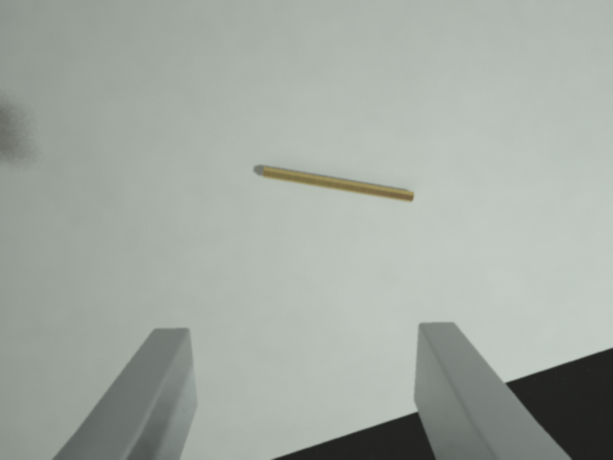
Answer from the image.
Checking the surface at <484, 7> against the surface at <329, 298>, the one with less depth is the surface at <484, 7>.
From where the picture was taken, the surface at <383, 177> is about twenty-one centimetres away.
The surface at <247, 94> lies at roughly nineteen centimetres from the camera.
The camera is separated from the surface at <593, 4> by eighteen centimetres.
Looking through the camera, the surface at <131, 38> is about nineteen centimetres away.
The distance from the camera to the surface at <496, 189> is twenty-one centimetres.
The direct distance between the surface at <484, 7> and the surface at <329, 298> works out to fifteen centimetres.
